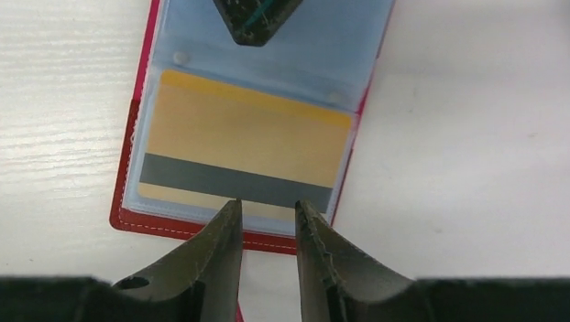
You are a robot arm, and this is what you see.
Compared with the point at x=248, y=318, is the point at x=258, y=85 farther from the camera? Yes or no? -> No
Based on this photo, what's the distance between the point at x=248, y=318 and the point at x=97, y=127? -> 11.7 cm
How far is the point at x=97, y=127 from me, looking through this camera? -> 16.5 cm
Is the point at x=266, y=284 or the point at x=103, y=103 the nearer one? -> The point at x=103, y=103
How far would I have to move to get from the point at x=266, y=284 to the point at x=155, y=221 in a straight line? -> 6.4 cm
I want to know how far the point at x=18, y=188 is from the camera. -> 16.1 cm
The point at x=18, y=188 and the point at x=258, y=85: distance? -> 10.9 cm
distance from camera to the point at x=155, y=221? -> 17.2 cm
